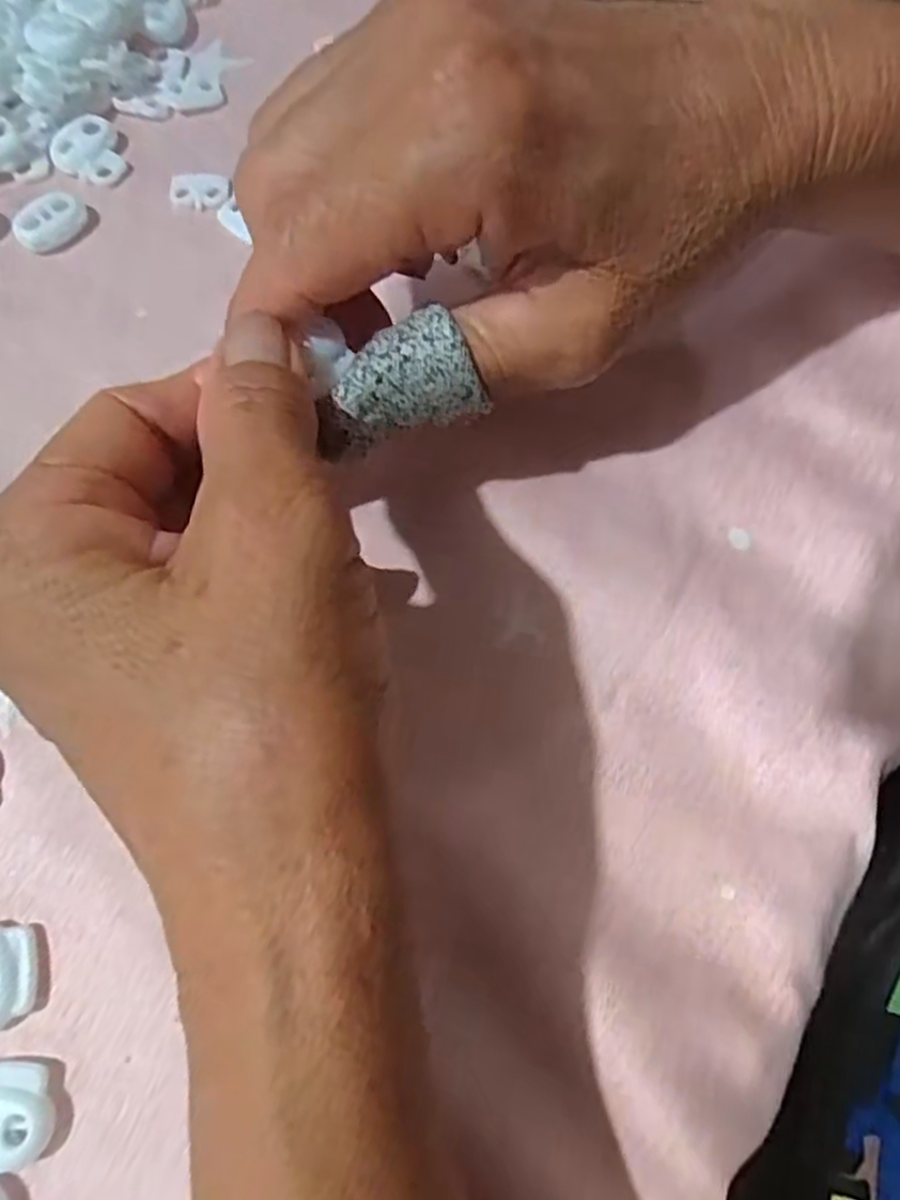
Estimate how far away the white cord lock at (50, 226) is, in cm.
23.5
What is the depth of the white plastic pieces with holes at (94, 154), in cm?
24.3
